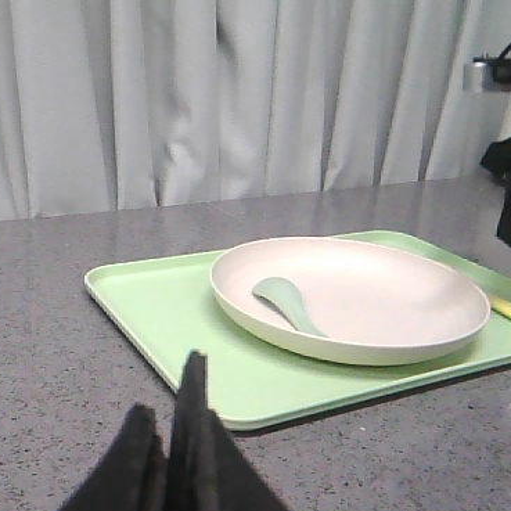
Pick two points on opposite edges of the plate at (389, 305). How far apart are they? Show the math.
True size ≈ 21.1 cm
Edges: (210, 283), (488, 320)
Size in pixels = √((488 − 210)² + (320 − 283)²) = 280 px
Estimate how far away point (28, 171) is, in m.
0.77
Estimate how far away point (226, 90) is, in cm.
85.3
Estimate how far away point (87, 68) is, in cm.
75.0
